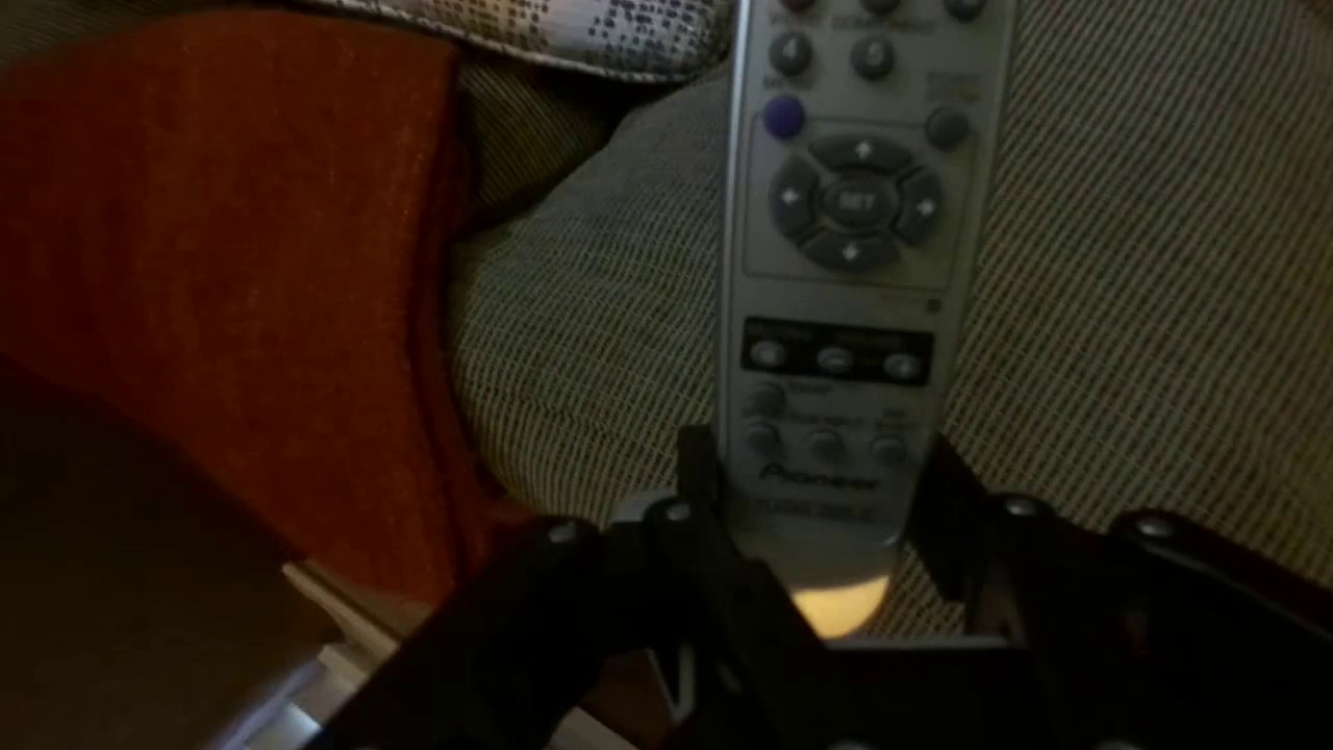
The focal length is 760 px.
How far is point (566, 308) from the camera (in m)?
0.39
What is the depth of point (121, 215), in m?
0.48
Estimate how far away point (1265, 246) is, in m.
0.32
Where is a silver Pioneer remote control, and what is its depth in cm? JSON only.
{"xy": [868, 84], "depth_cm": 11.9}
